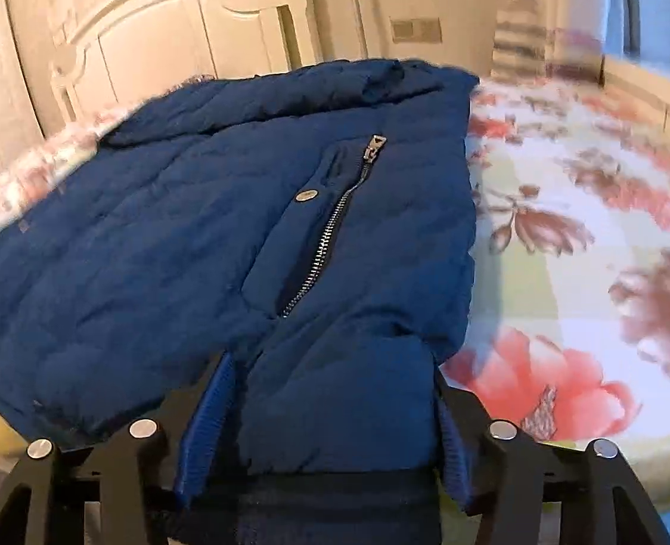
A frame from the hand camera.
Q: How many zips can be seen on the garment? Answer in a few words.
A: Just one zip
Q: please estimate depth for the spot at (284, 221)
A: 19 cm
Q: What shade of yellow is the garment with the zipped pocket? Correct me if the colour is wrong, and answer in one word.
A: Blue
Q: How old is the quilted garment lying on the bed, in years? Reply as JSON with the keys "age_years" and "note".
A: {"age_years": null, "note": "can't tell from the photo"}
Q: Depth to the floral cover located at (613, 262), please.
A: 15 cm
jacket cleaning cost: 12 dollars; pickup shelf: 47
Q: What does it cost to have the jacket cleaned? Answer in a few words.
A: 12 dollars
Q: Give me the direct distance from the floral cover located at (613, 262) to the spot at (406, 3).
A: 126 cm
